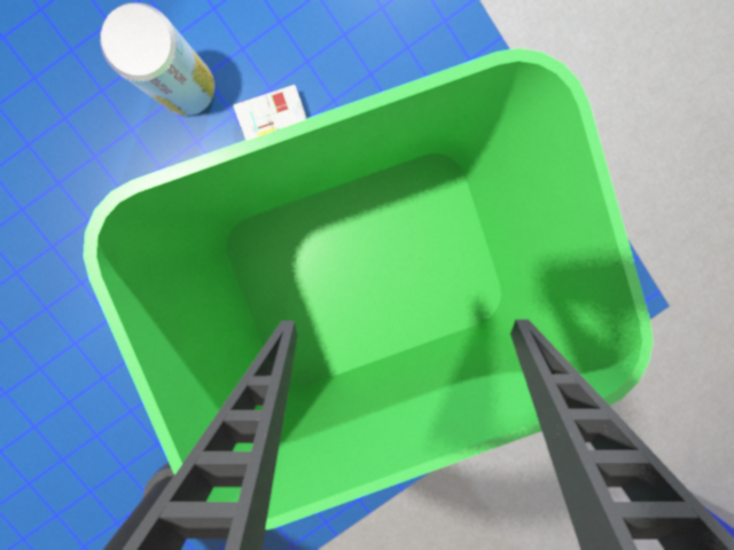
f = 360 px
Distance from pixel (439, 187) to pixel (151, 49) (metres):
0.351 m
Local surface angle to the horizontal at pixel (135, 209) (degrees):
90°
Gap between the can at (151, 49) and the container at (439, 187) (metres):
0.139 m
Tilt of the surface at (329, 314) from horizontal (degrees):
0°
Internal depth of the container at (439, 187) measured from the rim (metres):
0.245 m
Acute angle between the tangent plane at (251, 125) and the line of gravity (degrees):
90°
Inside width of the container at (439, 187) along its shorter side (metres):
0.240 m
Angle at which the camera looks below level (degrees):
84°
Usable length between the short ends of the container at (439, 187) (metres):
0.333 m
